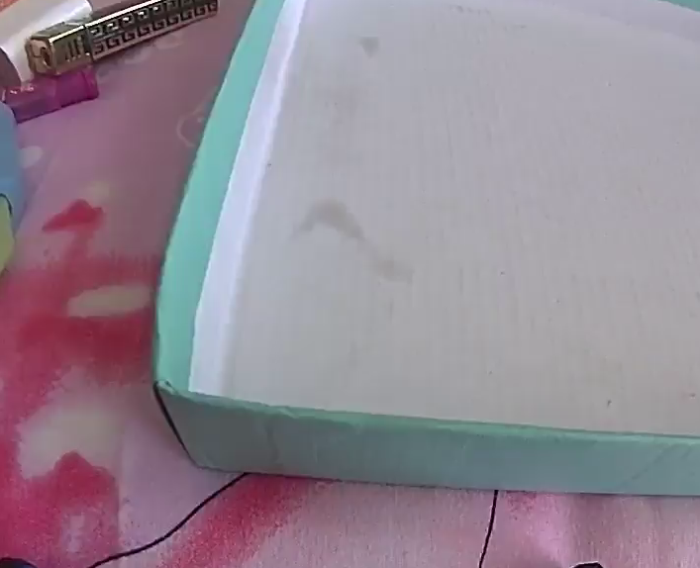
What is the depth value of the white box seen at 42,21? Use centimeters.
About 20.0 cm from the camera.
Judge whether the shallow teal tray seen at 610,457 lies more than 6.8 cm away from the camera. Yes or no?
yes
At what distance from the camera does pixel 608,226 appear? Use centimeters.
Depth: 16.0 cm.
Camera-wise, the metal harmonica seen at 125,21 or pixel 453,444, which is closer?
Pixel 453,444, I think.
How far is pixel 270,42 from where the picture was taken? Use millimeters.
Somewhere near 185 mm.
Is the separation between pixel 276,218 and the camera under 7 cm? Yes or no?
no
